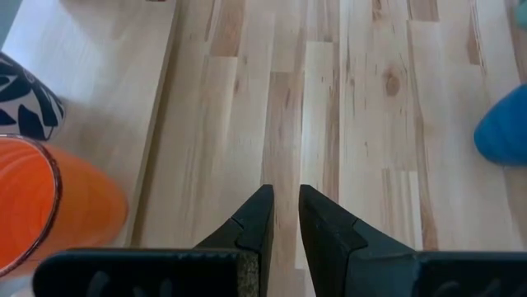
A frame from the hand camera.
How far does the orange mug at pixel (x=64, y=206) sit from the gripper fingertips in centimeters? 14.0 centimetres
From the tips of the fingers, how far forward along the approach axis is the white patterned mug at pixel (x=31, y=107) in centimeters? 14.7 centimetres
What lateral correction lines the TCP up with the white patterned mug at pixel (x=31, y=107) in centimeters? 22.8 centimetres left
